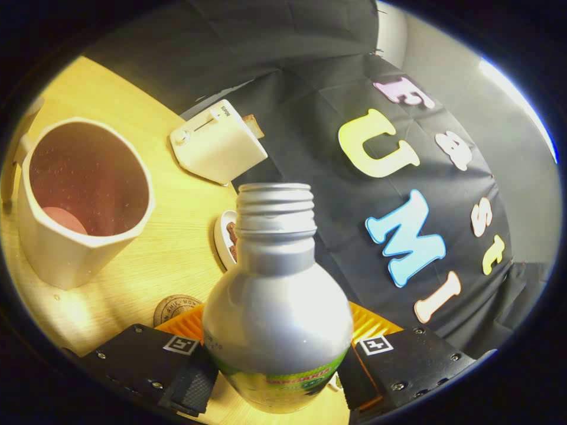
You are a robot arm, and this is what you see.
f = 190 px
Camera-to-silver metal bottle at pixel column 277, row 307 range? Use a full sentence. The estimated depth of the silver metal bottle at pixel column 277, row 307 from the camera is 0.063 m.
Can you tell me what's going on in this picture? A gripper's wide-angle camera shows a silver bottle held over a wooden table with a mug and a white toaster, beside a black cloth decorated with colourful letters.
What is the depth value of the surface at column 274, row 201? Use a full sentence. The depth of the surface at column 274, row 201 is 0.071 m.
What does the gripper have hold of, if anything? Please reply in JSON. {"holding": "silver metal bottle"}
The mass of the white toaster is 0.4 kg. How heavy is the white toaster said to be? 0.4 kg
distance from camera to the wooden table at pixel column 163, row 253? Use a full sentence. The depth of the wooden table at pixel column 163, row 253 is 0.185 m.
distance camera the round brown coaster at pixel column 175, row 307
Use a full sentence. The camera is separated from the round brown coaster at pixel column 175, row 307 by 0.138 m.
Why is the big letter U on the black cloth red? The big letter U is actually yellow, not red.
